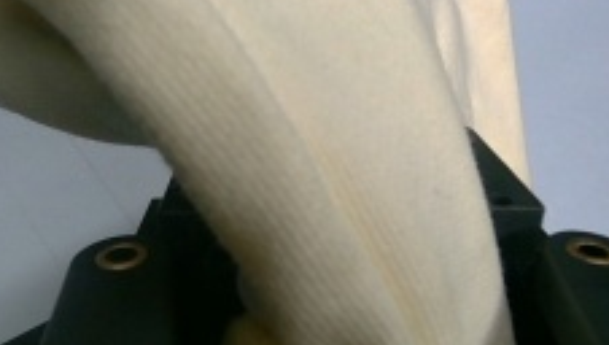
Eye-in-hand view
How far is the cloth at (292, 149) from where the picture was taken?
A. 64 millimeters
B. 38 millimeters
A
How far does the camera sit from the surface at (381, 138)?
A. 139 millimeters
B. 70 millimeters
B
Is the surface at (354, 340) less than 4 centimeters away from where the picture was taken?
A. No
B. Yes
A
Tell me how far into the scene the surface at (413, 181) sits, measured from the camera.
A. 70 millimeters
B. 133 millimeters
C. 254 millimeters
A
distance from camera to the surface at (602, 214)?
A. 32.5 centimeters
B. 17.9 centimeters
A
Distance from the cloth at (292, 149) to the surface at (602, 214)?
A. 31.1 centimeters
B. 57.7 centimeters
A
